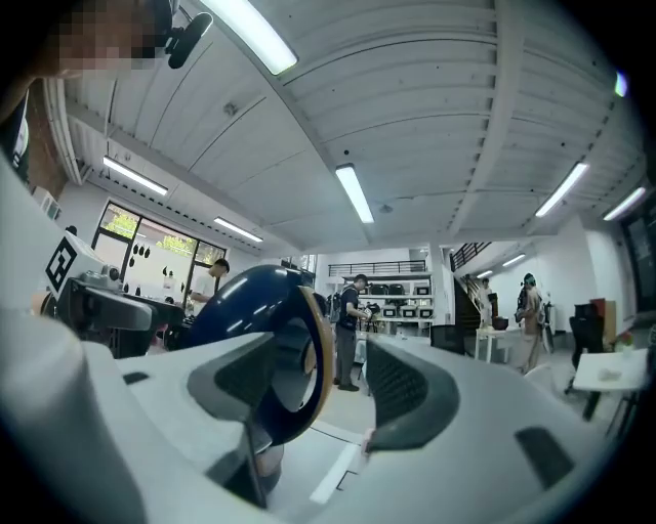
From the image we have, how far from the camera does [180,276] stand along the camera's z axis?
3307 mm

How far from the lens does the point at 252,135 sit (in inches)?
53.57

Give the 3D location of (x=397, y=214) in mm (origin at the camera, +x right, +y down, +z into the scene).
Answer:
(1423, -864, 2613)

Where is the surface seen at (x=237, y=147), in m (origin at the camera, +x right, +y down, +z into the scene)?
(-1.001, -1.379, 1.498)

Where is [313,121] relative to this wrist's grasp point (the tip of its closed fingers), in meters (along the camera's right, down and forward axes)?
(-0.060, -1.450, 1.123)

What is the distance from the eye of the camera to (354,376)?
221.8 centimetres

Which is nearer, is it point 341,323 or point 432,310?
point 341,323

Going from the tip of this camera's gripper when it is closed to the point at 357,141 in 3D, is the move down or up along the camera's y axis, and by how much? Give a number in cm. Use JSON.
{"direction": "up", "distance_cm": 135.4}

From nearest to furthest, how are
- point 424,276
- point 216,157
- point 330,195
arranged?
point 216,157
point 330,195
point 424,276

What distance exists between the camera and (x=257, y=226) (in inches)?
124.55

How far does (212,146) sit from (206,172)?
1.850 feet

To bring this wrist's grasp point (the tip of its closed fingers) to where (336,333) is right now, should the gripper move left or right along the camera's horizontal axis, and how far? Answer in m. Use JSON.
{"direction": "right", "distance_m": 0.234}

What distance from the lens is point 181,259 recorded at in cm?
333.1

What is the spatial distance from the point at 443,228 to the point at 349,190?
101.13 inches

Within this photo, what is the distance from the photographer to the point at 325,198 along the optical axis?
2.39 m

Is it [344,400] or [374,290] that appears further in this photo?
[374,290]

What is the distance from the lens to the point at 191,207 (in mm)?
2730

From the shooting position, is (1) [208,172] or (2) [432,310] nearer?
(1) [208,172]

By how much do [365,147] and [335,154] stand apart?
0.35 meters

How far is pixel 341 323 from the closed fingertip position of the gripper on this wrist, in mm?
2029

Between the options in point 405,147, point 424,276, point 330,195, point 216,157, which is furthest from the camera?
point 424,276

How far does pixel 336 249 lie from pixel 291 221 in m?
1.43

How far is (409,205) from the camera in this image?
2.31m

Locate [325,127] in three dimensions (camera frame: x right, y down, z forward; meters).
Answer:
(0.057, -1.368, 1.288)

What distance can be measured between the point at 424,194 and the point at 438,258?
4.906 feet

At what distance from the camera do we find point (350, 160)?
5.457ft

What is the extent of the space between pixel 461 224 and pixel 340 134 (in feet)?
8.81
